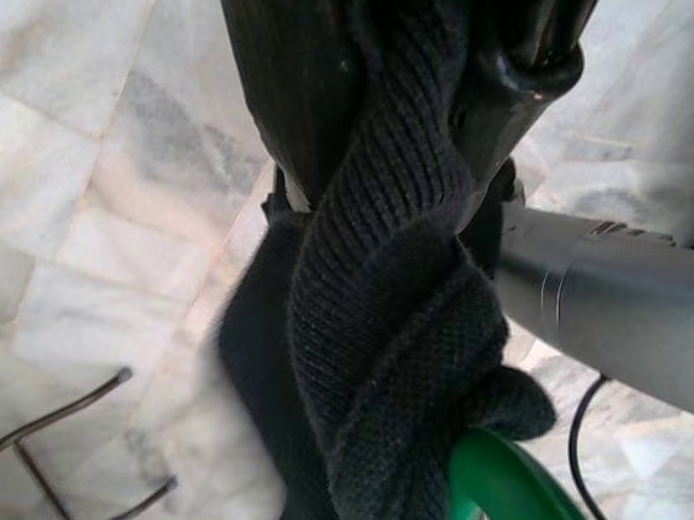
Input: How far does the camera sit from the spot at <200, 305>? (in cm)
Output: approx. 92.0 cm
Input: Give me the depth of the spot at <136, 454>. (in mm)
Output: approx. 1121 mm
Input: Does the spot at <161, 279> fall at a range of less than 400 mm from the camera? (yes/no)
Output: no
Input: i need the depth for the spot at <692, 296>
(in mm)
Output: approx. 223 mm
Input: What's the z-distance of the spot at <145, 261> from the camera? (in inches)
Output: approx. 33.7 in
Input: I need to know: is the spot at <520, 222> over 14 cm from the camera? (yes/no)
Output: yes
